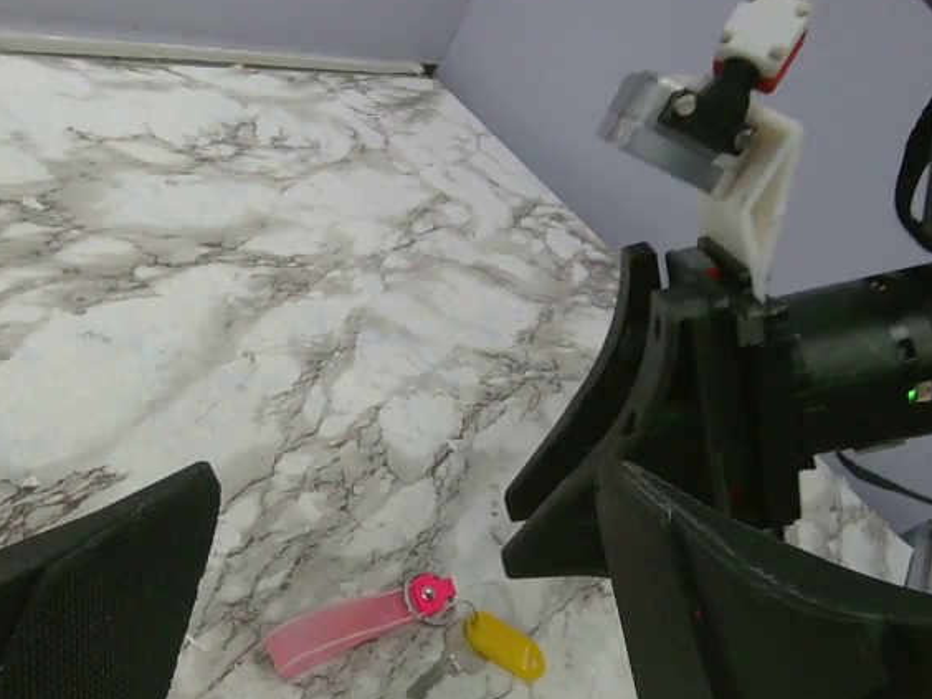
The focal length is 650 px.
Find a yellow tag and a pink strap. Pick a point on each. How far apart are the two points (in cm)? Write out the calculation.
Yellow tag: at (493, 638), depth ≈ 32.7 cm
Pink strap: at (313, 638), depth ≈ 28.5 cm
Offset across the image ≈ 8.5 cm
Depth offset = 32.7 - 28.5 = 4.2 cm
Straight-line distance = √(offset across the image² + depth offset²) = √(8.5² + 4.2²) = 9.5 cm
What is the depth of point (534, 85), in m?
0.743
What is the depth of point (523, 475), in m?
0.275
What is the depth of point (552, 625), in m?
0.355
